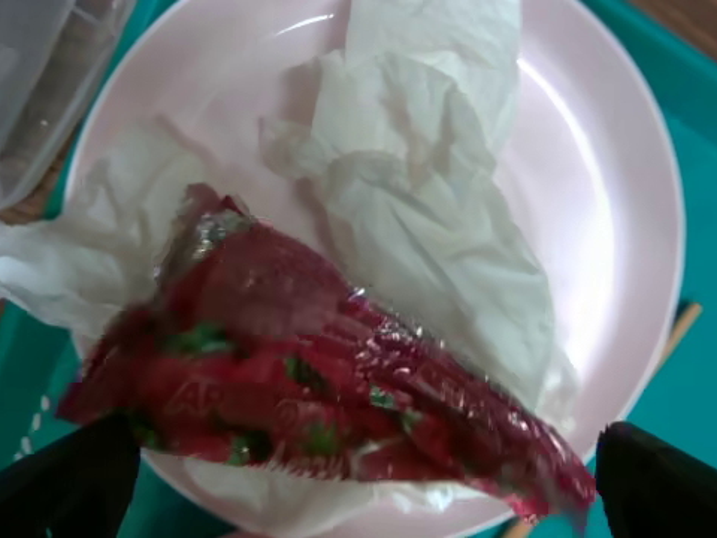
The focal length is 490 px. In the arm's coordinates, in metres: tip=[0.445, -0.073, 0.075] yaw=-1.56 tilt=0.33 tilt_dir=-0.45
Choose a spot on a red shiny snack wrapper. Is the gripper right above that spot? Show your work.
Red shiny snack wrapper: pixel (265, 371)
Spot straight below the gripper: (354, 404)
Error right in the picture ~ -0.020 m
Error up in the picture ~ 0.010 m
Picture right, in the arm's axes = (cos(yaw), sin(yaw)) = (cos(-1.56), sin(-1.56)) = (0.011, -1.000)
Picture up, in the arm's axes = (-sin(yaw), cos(yaw)) = (1.000, 0.011)
Move = error right * picture right + error up * picture up = -0.020 * (0.011, -1.000) + 0.010 * (1.000, 0.011) = (0.010, 0.020) m
Target = tip + move = (0.445, -0.073) + (0.010, 0.020) = (0.455, -0.053) m
Length of the move = sqrt(0.010**2 + 0.020**2) = 0.022 m
Lined up (within 0.02 m)? 0.022 >= 0.02, so no
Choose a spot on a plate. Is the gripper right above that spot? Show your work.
Plate: pixel (211, 75)
Spot straight below the gripper: (354, 404)
Error right in the picture ~ -0.037 m
Error up in the picture ~ 0.081 m
Picture right, in the arm's axes = (cos(yaw), sin(yaw)) = (cos(-1.56), sin(-1.56)) = (0.011, -1.000)
Picture up, in the arm's axes = (-sin(yaw), cos(yaw)) = (1.000, 0.011)
Move = error right * picture right + error up * picture up = -0.037 * (0.011, -1.000) + 0.081 * (1.000, 0.011) = (0.081, 0.038) m
Target = tip + move = (0.445, -0.073) + (0.081, 0.038) = (0.526, -0.035) m
Length of the move = sqrt(0.081**2 + 0.038**2) = 0.089 m
Lined up (within 0.02 m)? 0.089 >= 0.02, so no
